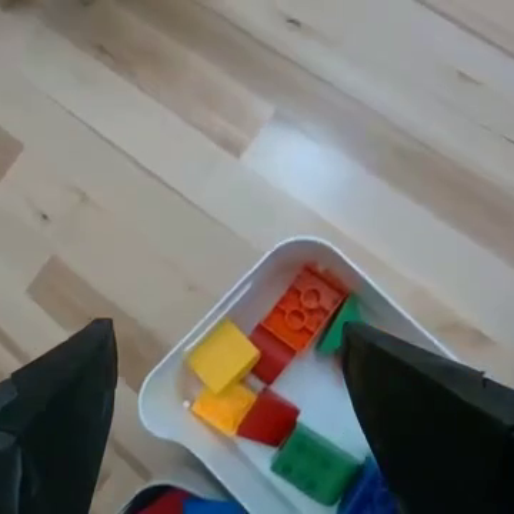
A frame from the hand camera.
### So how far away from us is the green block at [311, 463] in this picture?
28.9 centimetres

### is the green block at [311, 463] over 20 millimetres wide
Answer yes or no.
yes

